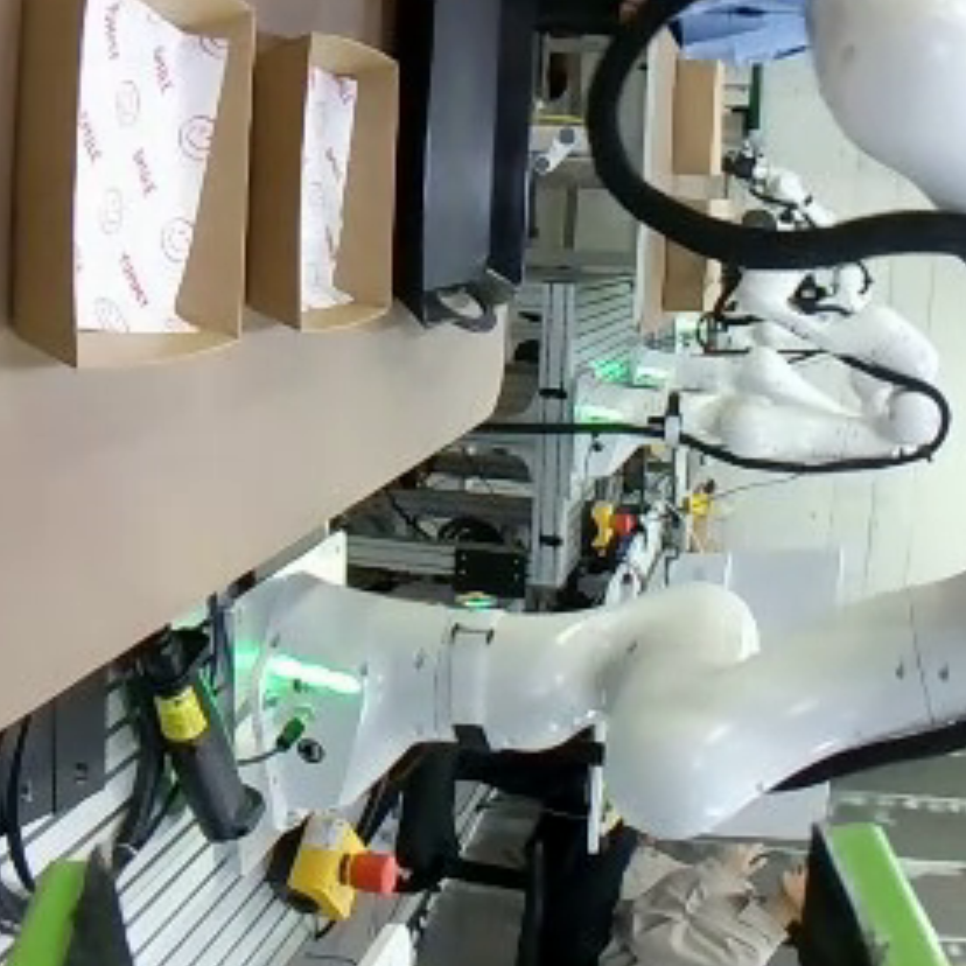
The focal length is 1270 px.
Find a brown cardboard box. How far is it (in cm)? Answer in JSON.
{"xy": [288, 82], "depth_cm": 58.2}
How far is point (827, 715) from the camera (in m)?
0.89
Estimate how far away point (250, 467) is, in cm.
63.3
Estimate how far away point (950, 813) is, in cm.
499.6
